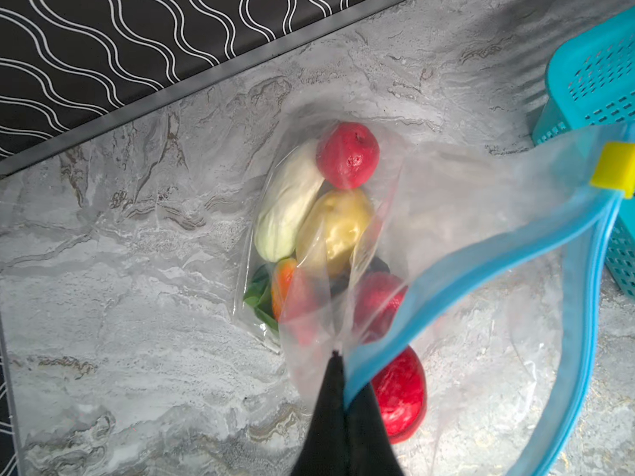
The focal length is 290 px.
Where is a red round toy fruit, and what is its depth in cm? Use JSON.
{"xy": [350, 149], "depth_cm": 26.6}
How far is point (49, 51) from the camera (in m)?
0.303
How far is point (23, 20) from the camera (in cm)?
27.1
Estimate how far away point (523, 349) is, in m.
0.296
